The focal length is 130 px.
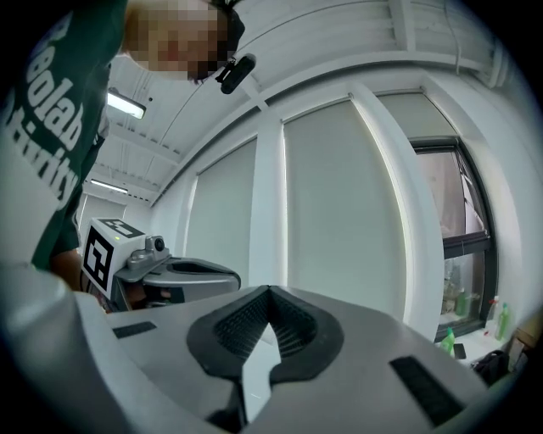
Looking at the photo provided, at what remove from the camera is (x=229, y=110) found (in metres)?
1.174

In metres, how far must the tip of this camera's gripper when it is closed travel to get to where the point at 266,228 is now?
0.704

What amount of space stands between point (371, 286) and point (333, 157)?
852 millimetres

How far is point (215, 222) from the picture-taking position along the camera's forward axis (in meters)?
1.361

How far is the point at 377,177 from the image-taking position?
24.43 inches

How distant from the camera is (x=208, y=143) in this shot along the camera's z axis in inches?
62.97

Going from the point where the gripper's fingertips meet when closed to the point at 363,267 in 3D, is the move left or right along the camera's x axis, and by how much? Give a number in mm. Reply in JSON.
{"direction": "right", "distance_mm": 507}

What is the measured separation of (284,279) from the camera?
2.673 ft

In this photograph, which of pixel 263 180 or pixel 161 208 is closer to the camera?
pixel 263 180

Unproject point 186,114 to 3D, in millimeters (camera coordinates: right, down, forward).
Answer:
(-1073, -1307, 1145)

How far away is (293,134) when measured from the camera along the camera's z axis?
3.396ft

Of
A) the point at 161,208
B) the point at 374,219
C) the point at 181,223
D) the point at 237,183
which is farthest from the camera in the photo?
the point at 161,208

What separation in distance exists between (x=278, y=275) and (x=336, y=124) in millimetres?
1213

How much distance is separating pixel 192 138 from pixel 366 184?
219.3 cm

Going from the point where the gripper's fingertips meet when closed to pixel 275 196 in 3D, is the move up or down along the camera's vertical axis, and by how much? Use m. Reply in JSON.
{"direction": "up", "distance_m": 0.210}

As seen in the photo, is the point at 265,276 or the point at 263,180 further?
the point at 263,180

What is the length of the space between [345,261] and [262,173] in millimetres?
819

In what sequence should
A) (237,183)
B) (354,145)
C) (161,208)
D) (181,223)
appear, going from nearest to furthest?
(354,145)
(237,183)
(181,223)
(161,208)

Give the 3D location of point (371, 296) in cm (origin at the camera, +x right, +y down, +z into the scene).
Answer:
(53.7, 41.7, 53.1)

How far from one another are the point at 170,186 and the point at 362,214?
336.1 centimetres

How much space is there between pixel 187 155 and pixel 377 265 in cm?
250.9

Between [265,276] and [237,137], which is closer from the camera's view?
[265,276]

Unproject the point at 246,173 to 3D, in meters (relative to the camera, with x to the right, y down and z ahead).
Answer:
(-0.265, -0.473, 1.247)

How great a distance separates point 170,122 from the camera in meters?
1.184

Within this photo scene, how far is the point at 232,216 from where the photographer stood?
1.220m

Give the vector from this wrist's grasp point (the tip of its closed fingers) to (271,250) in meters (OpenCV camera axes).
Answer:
(0.004, 0.134, 0.653)

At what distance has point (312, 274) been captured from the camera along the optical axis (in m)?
0.746
